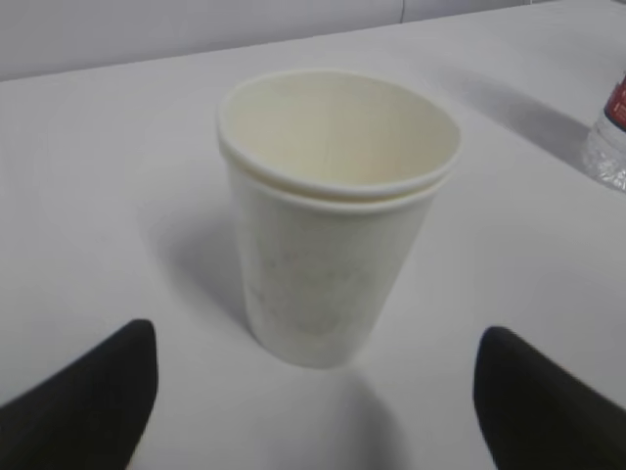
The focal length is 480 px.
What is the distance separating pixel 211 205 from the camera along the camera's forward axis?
0.851ft

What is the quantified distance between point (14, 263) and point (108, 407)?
0.495 feet

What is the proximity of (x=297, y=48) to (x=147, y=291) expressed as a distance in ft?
1.00

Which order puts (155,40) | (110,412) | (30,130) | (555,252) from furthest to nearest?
1. (155,40)
2. (30,130)
3. (555,252)
4. (110,412)

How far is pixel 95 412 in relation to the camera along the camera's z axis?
8.8 cm

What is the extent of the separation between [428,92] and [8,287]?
322 millimetres

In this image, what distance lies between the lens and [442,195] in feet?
0.95

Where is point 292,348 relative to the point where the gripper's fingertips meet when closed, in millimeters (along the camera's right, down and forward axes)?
(-10, 16, 59)

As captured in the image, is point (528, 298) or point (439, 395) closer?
point (439, 395)

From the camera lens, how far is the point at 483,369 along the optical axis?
115 mm

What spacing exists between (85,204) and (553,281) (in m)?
0.24

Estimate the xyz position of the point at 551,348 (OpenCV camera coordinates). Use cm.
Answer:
(10.1, 5.5, 20.5)

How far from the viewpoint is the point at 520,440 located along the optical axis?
0.10m

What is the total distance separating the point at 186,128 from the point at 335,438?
0.22 metres

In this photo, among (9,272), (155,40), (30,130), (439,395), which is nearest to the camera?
(439,395)

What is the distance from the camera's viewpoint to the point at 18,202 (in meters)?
0.25

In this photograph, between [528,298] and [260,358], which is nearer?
[260,358]

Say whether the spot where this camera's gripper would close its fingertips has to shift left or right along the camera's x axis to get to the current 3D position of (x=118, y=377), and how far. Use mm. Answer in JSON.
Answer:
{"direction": "left", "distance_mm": 41}

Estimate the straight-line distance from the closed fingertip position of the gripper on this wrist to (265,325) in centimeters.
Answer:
6.3

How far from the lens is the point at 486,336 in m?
0.12

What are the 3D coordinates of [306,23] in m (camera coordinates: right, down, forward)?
(-0.006, -0.188, 0.467)

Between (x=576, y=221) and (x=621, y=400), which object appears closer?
(x=621, y=400)

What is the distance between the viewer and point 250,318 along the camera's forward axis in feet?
0.64

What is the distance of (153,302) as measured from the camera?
0.669 feet

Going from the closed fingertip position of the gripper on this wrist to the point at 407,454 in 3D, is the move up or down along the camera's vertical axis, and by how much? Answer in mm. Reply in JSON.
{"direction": "down", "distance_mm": 48}

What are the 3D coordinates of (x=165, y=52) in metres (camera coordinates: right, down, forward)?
(-0.124, -0.140, 0.408)

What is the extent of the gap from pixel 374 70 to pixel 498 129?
0.399 ft
